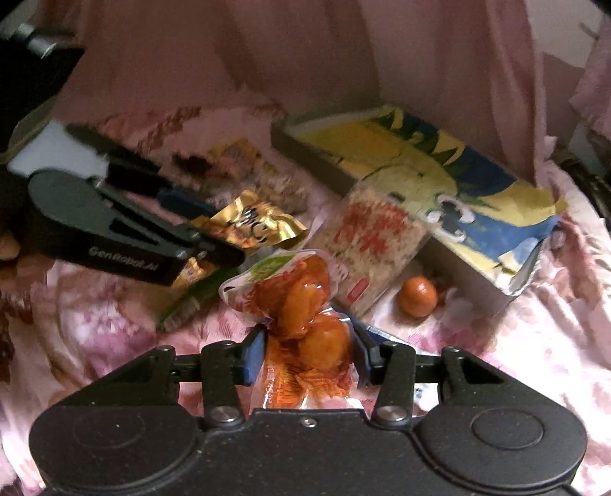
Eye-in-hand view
Input: Find which of the surface at (388, 223) and the surface at (355, 120) lies farther from the camera. Use a full sentence.
Output: Between the surface at (355, 120) and the surface at (388, 223), the one that lies farther from the camera is the surface at (355, 120).
Input: Compare the depth of the surface at (187, 178) and the surface at (359, 42); which is closer to the camera? Use a full sentence.
Output: Measured from the camera, the closer of the surface at (187, 178) and the surface at (359, 42) is the surface at (187, 178).
Input: From the camera's point of view, is the surface at (282, 47) or the surface at (166, 274) farther away? Use a full sentence.
Output: As for the surface at (166, 274) and the surface at (282, 47), the farther away is the surface at (282, 47).
Input: Give me the range from the camera to the surface at (278, 272). I need it in inches. Use a full sentence.
Output: The surface at (278, 272) appears at a camera distance of 5.1 inches.
